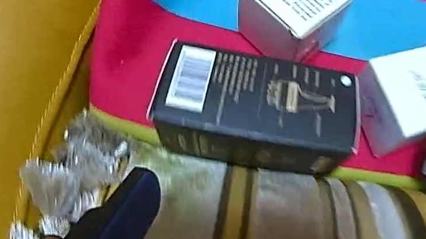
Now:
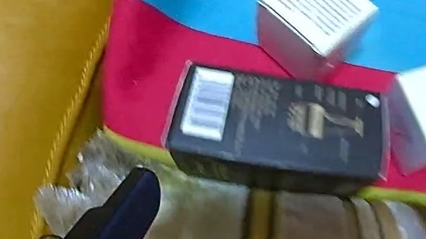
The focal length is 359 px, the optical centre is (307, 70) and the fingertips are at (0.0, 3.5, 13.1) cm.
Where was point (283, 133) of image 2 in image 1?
[261, 107]
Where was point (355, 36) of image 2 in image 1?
[330, 23]
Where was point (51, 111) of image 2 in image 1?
[40, 88]
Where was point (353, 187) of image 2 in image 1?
[326, 163]
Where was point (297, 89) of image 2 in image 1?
[275, 68]
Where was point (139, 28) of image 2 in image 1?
[128, 13]
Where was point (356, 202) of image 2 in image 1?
[330, 181]
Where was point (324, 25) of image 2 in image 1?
[301, 11]
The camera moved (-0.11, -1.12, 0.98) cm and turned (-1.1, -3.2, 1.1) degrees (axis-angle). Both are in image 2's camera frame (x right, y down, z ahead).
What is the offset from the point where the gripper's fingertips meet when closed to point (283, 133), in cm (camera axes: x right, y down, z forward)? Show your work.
Same point in image 1: (261, 107)
Lens distortion: small
With the camera's turn undone = (261, 107) rotated by (1.1, 3.2, -1.1) degrees = (282, 101)
Disparity in y = 101 - 133 = -32 px
Pixels from centre = 101 - 70 = 31 px
Depth = (focal length * move down - pixels from centre * move ahead) / disparity = (359 * (-1.12) - 31 * 0.98) / (-32) = (-402.08 - 30.38) / (-32) = -432.46 / (-32) = 13.5 cm
Right of the camera = (x - centre x) * depth / focal length = (283 - 307) * 13.5 / 359 = -0.9 cm
Down from the camera = (y - centre y) * depth / focal length = (133 - 70) * 13.5 / 359 = 2.4 cm
From the fingertips = (right, down, depth) - fingertips = (-0.9, 2.4, 13.5) - (0.0, 3.5, 13.1) = (-0.9, -1.1, 0.4) cm
If I closed now, would that point be between the fingertips? maybe
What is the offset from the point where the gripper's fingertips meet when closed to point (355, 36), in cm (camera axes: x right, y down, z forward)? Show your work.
Same point in image 1: (330, 23)
Lens distortion: small
With the camera's turn undone = (330, 23) rotated by (1.1, 3.2, -1.1) degrees = (349, 15)
Disparity in y = 15 - 36 = -21 px
Pixels from centre = 15 - 70 = -55 px
Depth = (focal length * move down - pixels from centre * move ahead) / disparity = (359 * (-1.12) - (-55) * 0.98) / (-21) = (-402.08 - (-53.9)) / (-21) = -348.18 / (-21) = 16.6 cm
Right of the camera = (x - centre x) * depth / focal length = (355 - 307) * 16.6 / 359 = 2.2 cm
Down from the camera = (y - centre y) * depth / focal length = (36 - 70) * 16.6 / 359 = -1.6 cm
From the fingertips = (right, down, depth) - fingertips = (2.2, -1.6, 16.6) - (0.0, 3.5, 13.1) = (2.2, -5.1, 3.5) cm
If I closed now, would that point be between the fingertips? no
